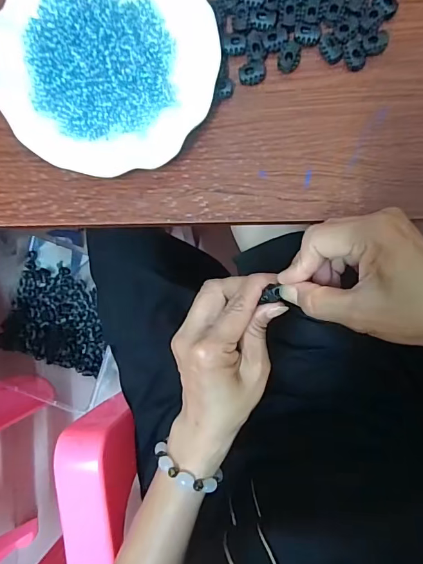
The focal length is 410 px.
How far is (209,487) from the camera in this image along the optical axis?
0.31m

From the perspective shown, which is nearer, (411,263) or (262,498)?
(411,263)

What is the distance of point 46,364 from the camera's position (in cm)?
89.9

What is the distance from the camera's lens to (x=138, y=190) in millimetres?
381

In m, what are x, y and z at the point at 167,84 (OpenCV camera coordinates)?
(-0.035, -0.163, 0.369)

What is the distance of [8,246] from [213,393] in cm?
79.8

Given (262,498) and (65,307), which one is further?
(65,307)

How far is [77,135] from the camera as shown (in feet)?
1.22

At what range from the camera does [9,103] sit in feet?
1.23

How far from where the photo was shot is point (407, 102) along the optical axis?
1.158ft

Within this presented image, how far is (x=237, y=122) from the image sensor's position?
377 mm

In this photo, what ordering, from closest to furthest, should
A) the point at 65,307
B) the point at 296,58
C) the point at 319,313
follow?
the point at 319,313
the point at 296,58
the point at 65,307

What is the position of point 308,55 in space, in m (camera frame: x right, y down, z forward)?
(0.084, -0.190, 0.364)

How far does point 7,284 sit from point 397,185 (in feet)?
2.79

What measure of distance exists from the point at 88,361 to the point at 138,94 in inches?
25.02

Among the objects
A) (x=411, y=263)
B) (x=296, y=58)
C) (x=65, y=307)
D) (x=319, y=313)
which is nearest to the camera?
(x=411, y=263)

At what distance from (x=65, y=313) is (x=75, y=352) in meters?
0.08

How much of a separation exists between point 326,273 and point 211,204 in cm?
13.2

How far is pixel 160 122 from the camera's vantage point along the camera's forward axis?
36.7 cm

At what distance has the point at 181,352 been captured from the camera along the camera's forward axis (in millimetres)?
283

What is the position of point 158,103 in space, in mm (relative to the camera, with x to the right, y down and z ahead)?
(-43, -148, 369)

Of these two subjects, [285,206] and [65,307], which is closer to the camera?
[285,206]

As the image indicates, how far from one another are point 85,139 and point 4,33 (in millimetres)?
102
